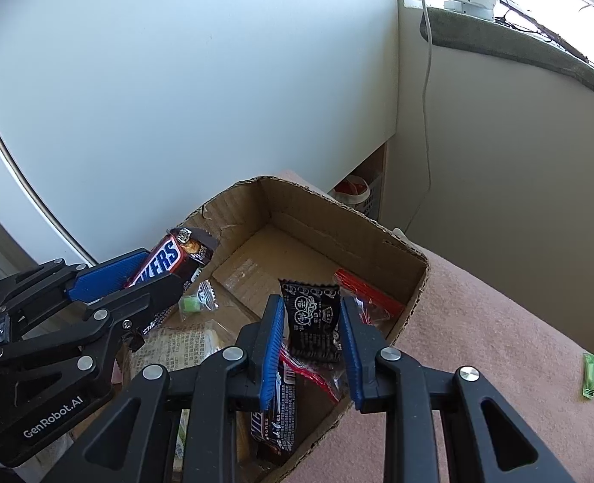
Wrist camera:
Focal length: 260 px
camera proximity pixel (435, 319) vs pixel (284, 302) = pixel (284, 302)
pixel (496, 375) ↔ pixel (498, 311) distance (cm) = 5.5
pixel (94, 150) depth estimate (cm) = 16.5
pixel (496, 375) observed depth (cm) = 13.7
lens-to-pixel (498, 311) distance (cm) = 16.7
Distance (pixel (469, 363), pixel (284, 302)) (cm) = 14.9
